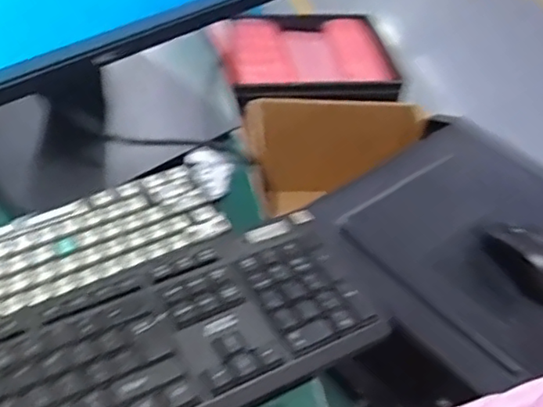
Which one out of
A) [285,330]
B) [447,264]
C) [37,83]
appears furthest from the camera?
[447,264]

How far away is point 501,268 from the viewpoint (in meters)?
0.65

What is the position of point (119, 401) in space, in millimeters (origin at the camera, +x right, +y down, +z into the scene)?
(-97, 127, 391)

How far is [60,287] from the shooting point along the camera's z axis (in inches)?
18.25

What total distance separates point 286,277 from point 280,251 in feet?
0.08

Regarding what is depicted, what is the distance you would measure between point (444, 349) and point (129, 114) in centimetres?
39.3

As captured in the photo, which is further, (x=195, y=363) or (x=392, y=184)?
(x=392, y=184)

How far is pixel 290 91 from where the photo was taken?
4.870ft

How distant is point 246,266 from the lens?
482 mm

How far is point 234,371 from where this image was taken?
41.4cm

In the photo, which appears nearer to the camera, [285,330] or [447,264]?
[285,330]

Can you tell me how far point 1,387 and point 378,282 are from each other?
373mm

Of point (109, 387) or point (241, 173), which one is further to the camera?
point (241, 173)

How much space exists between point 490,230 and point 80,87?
0.45 m

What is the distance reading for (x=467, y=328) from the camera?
61.0 cm

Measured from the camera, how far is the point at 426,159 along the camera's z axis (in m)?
0.79

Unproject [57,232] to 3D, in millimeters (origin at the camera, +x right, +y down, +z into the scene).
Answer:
(-176, 24, 504)

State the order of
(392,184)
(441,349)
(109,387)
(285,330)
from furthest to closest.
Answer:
(392,184) > (441,349) > (285,330) > (109,387)

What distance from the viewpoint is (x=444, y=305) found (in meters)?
0.63

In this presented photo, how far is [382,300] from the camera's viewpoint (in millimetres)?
619

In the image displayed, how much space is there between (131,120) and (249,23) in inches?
47.55

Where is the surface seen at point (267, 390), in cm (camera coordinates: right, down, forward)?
(-0.2, 12.7, 41.6)

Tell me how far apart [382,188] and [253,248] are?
0.29 m
